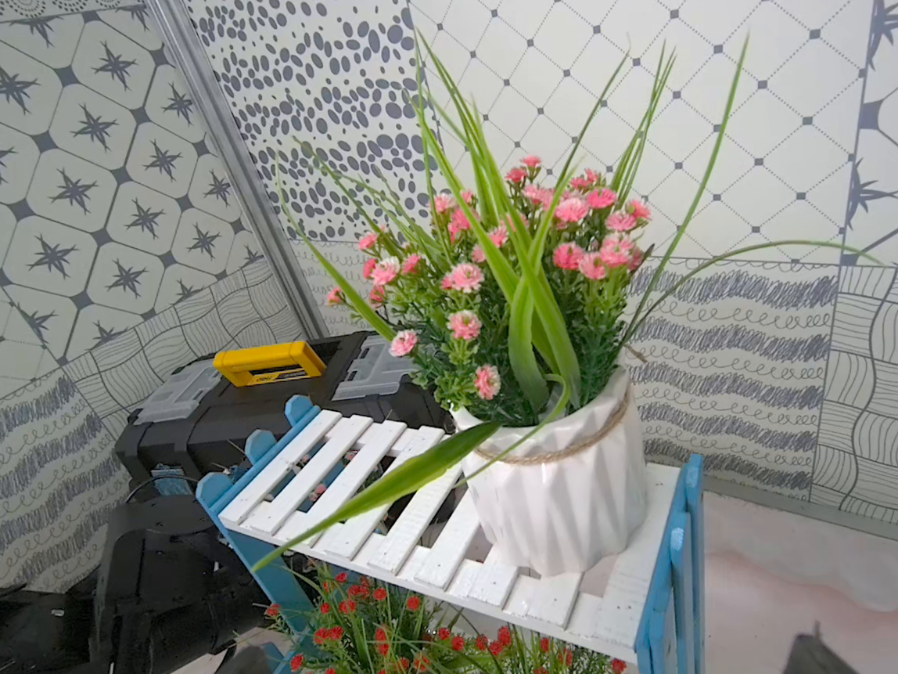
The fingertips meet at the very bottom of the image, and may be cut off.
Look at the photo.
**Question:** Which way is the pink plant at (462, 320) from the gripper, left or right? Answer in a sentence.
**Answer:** The side of the gripper that the pink plant at (462, 320) is on is the left.

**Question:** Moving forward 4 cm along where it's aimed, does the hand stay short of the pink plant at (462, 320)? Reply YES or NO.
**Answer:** YES

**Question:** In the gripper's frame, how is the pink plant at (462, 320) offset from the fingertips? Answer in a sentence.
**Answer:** Using the gripper's own axes, the move from the fingertips to the pink plant at (462, 320) is 1.9 cm to the left, 2.8 cm up and 9.1 cm forward.

